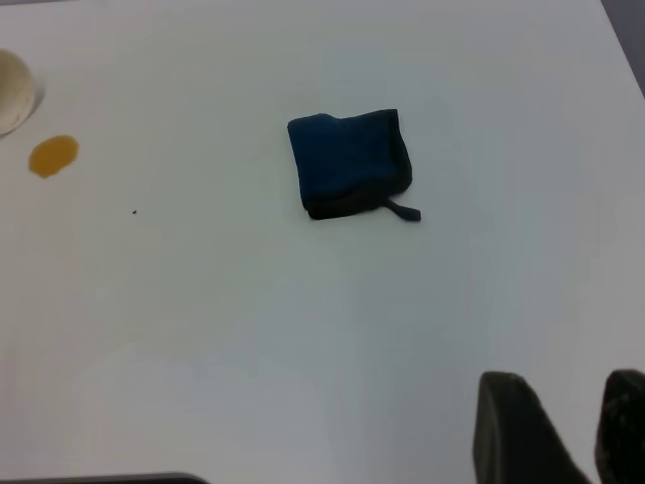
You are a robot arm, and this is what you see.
Checking: how far is the rag at (348, 161) from my camera right now? Answer: 585 mm
What's the depth to the stain at (52, 155)? Answer: 625 mm
What distance separates the spot at (293, 222) from the camera? Answer: 567 mm
Give me the depth of the spot at (374, 413). Answer: 470 mm
Estimate how far the stain at (52, 155) lies from the spot at (497, 187) in the physical scene. Answer: 439 mm
Of the two, the spot at (497, 187) and the spot at (624, 386), which one is farther back? Answer: The spot at (497, 187)
Is the distance from the camera to the spot at (33, 140) greater than the distance to the spot at (37, 341)? Reply YES or NO. Answer: YES
Report the depth value at the spot at (361, 399). Answer: 476 mm
